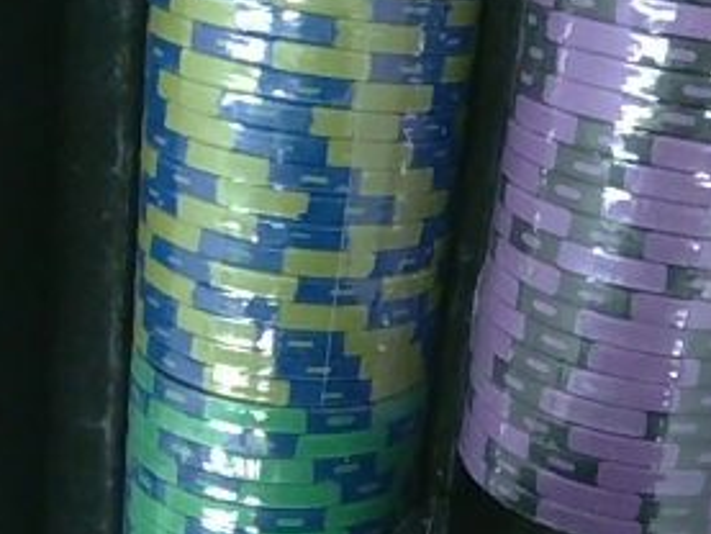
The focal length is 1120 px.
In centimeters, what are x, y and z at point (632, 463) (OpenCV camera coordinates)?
(3.1, 2.2, 12.2)

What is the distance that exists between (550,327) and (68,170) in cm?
6.3

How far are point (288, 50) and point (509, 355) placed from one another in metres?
0.042

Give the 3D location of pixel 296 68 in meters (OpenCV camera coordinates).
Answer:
(-0.006, -0.021, 0.122)

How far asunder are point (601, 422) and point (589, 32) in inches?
1.67

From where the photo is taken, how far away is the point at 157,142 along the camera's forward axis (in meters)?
0.133

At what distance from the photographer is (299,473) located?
0.453 feet

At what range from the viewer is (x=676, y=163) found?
0.111 meters

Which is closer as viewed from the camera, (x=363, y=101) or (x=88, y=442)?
(x=363, y=101)

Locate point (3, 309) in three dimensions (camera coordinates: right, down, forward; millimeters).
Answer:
(-42, 5, 143)

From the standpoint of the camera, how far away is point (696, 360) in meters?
0.118

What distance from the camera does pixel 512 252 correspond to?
0.126 meters

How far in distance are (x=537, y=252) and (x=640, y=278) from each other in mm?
12

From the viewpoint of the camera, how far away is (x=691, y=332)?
0.117m

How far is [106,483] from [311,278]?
0.156ft

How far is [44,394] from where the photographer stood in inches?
5.97

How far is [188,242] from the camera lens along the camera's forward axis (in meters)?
0.133

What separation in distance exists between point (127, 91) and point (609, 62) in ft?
0.197

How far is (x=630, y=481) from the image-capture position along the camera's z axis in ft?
0.402
